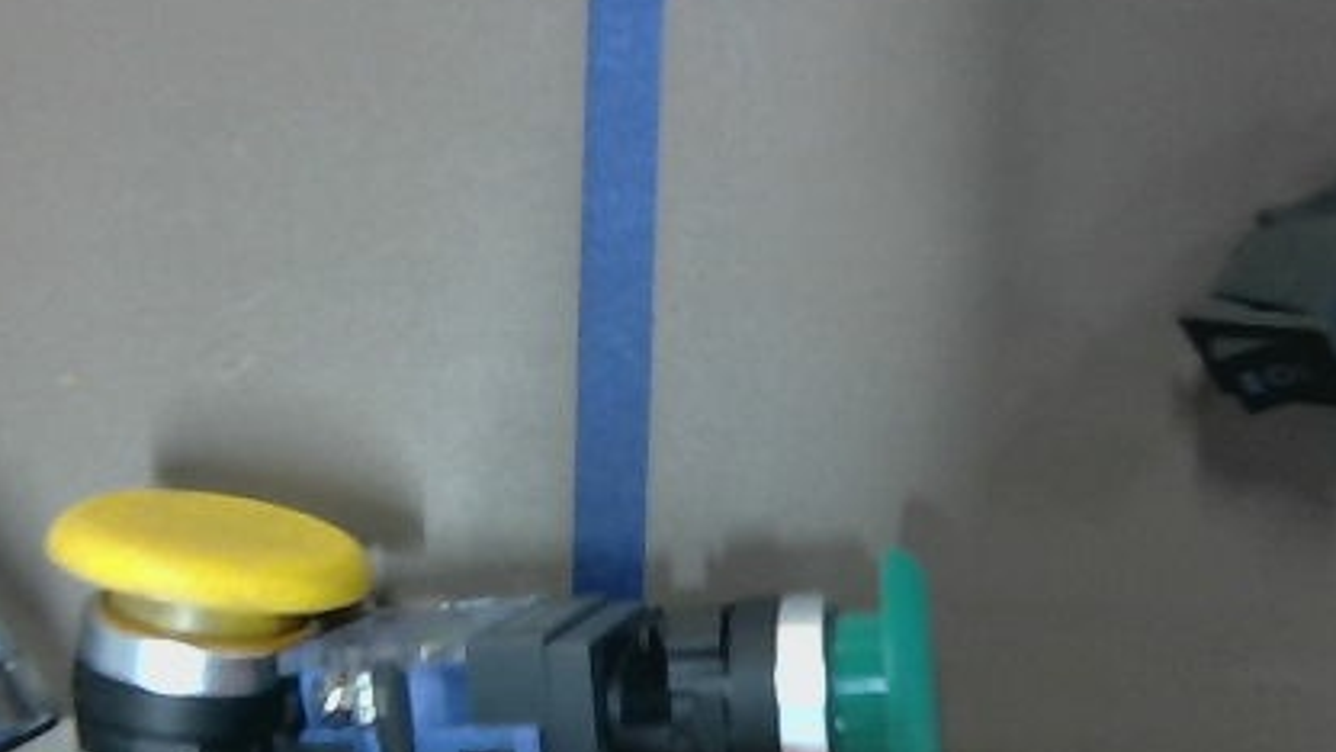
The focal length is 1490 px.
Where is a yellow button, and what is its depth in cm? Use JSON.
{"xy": [203, 551], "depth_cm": 17.8}
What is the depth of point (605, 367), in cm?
20.4
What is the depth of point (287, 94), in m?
0.201
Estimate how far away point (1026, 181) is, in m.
0.199
